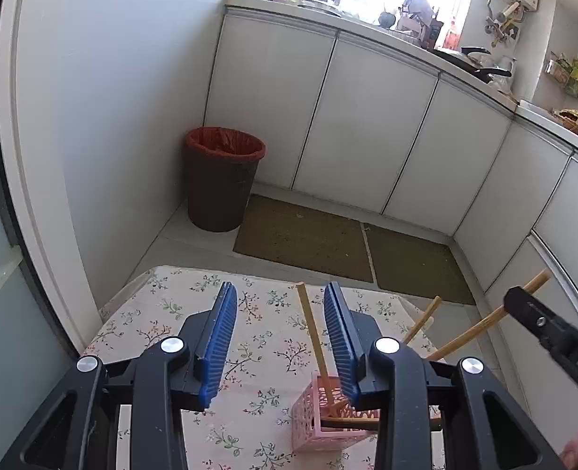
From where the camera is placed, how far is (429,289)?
1024 mm

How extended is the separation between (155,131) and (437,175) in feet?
3.442

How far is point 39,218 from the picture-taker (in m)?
0.203

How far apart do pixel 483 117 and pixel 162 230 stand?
1293 mm

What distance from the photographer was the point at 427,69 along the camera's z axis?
83.3 centimetres

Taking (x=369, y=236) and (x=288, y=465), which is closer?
(x=288, y=465)

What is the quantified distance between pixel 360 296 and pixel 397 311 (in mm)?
81

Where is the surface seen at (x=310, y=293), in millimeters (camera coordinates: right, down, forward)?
(37, 101, 495)

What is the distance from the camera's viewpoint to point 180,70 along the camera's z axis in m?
0.659

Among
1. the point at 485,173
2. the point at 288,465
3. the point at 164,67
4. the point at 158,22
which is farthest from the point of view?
the point at 485,173

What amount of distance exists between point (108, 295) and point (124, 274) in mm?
90

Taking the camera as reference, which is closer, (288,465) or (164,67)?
(288,465)

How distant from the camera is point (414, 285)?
3.382 ft

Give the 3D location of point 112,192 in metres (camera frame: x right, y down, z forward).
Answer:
(-0.379, -0.086, 0.536)

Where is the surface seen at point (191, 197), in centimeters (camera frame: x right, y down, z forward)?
(-32.8, -12.4, 93.2)

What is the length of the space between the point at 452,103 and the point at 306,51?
0.579 meters

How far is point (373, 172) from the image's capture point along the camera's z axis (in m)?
1.102

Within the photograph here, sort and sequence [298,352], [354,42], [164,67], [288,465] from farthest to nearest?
[354,42] > [164,67] > [298,352] > [288,465]

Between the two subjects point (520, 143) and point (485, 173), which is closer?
point (520, 143)

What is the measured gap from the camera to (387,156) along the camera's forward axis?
3.452 feet

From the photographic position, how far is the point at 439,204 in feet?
3.810

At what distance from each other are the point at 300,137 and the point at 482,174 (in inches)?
31.93

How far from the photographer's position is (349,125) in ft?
3.270
